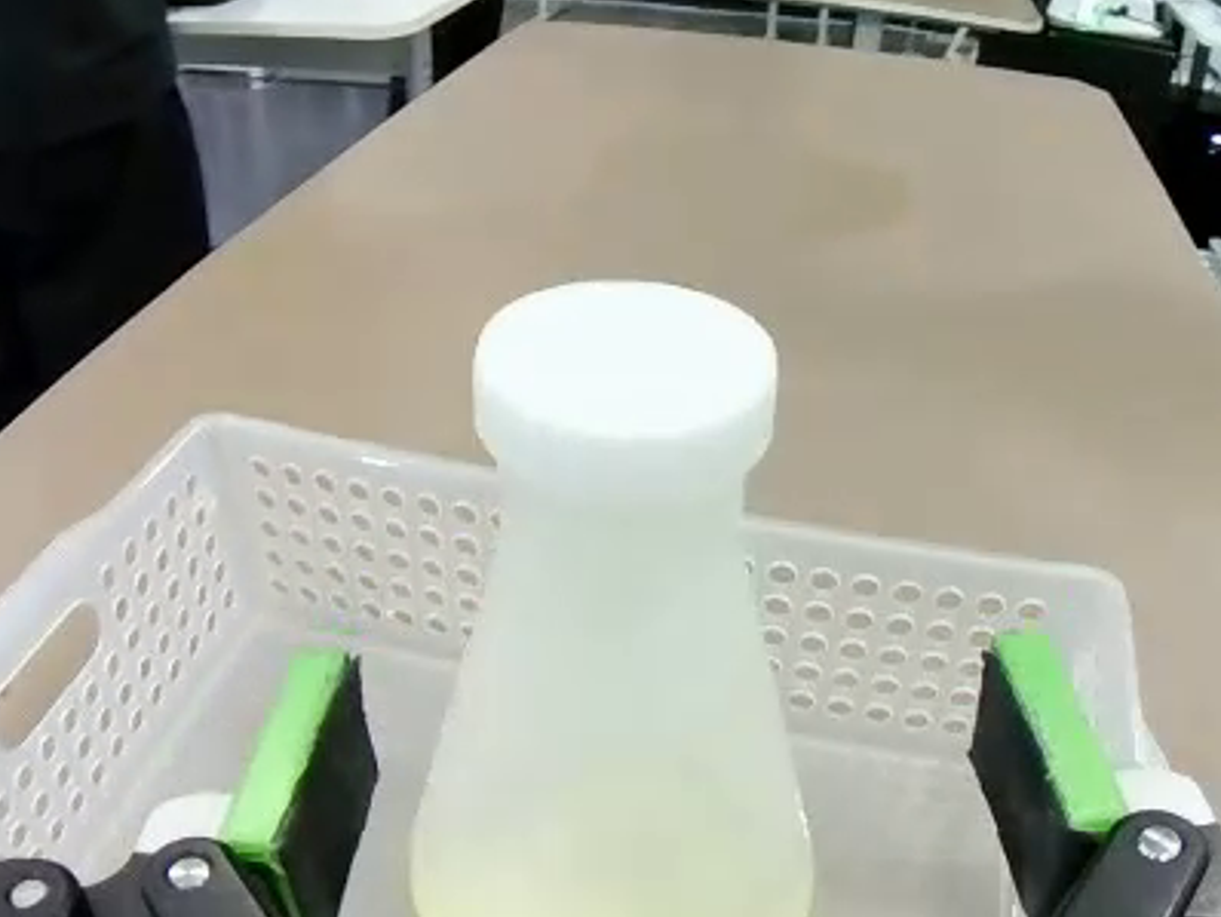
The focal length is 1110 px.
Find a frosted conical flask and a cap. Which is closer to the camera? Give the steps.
Frosted conical flask: pixel (608, 860), depth ≈ 19.6 cm
Cap: pixel (615, 387), depth ≈ 17.1 cm
Depths: 17.1 < 19.6
Answer: cap
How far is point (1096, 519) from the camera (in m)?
0.434
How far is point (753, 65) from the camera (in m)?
1.003
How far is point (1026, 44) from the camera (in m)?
2.032
